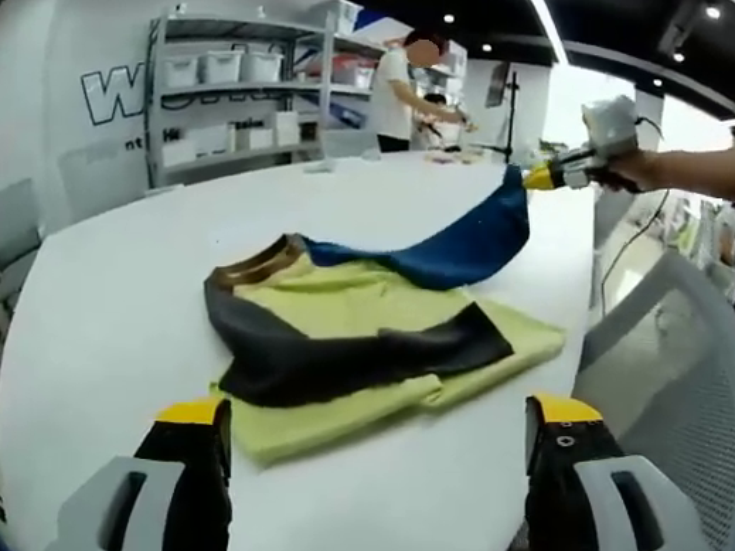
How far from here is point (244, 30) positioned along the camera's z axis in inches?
70.79

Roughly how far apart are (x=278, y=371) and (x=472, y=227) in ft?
1.065

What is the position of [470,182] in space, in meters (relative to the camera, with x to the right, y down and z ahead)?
(0.417, -0.378, 1.124)

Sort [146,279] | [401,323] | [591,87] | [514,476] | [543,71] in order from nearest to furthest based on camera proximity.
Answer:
[514,476] < [401,323] < [146,279] < [591,87] < [543,71]

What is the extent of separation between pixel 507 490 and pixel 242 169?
3.147m

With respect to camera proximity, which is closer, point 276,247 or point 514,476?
point 514,476

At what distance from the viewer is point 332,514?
0.513ft

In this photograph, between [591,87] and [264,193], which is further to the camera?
[591,87]

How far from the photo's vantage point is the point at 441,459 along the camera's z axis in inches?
7.75

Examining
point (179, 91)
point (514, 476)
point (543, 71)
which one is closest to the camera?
point (514, 476)

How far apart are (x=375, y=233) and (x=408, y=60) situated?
1809 millimetres

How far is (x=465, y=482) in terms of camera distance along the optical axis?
0.582 feet

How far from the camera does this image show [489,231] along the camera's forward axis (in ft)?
1.311

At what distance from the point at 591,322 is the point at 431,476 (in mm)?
325

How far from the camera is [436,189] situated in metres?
0.947

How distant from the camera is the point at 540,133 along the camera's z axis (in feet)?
14.637

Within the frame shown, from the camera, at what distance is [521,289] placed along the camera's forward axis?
0.418 meters

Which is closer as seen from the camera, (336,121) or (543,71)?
(336,121)

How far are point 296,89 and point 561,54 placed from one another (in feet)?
14.505

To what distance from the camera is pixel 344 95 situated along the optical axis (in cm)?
340.6

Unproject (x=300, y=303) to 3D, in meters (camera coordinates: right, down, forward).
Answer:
(-0.083, 0.035, 0.366)

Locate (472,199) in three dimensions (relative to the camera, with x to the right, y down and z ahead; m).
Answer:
(0.325, -0.237, 0.873)

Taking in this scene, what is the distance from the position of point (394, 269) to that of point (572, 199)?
1.175m
